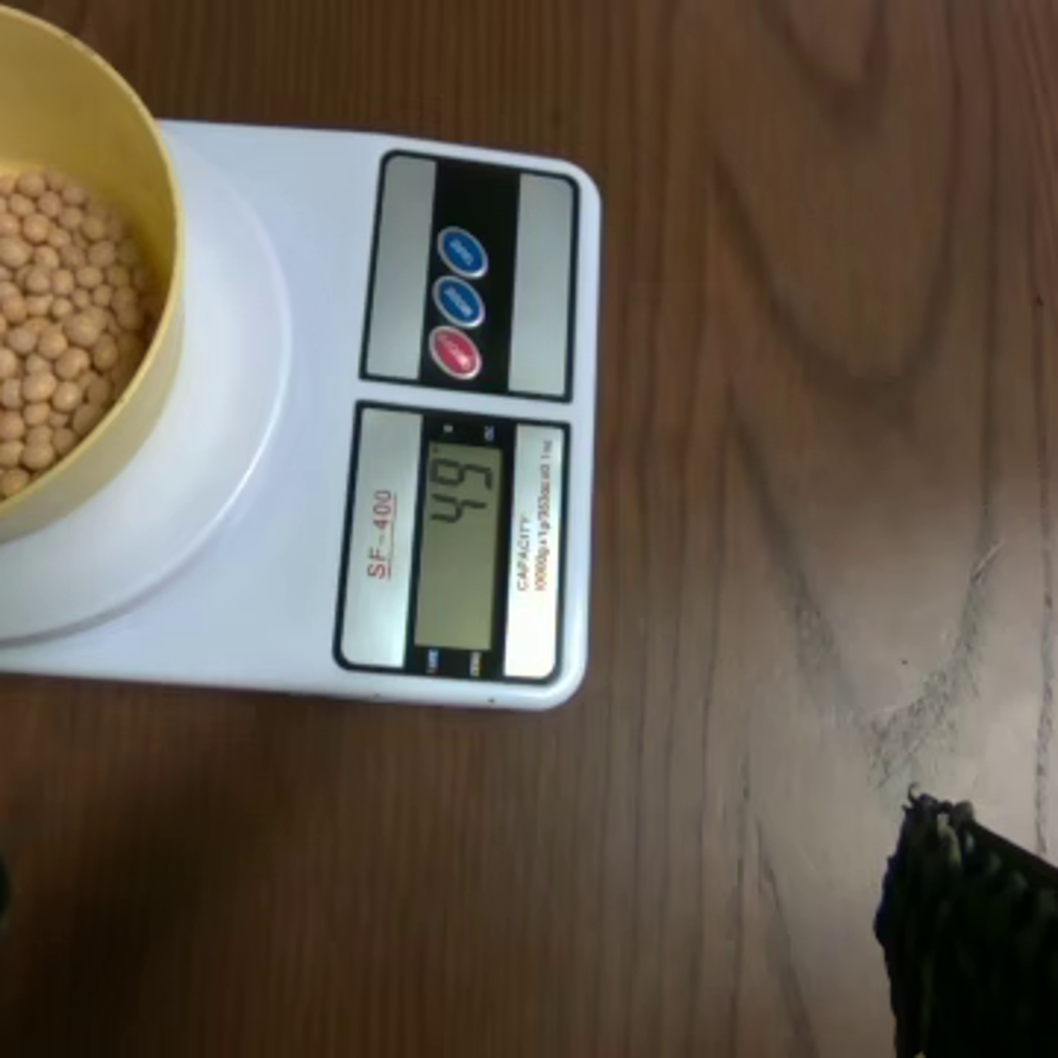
Question: Along whichever side is longest, how long is the display? Report lengths in inches.
Answer: 2 inches end to end.

Question: Depth of the display from the viewer? Report lengths in inches.
Answer: Close to 9 inches.

Question: Estimate how far from the lens the white scale is. Report lengths in inches.
Answer: Looks like 9 inches.

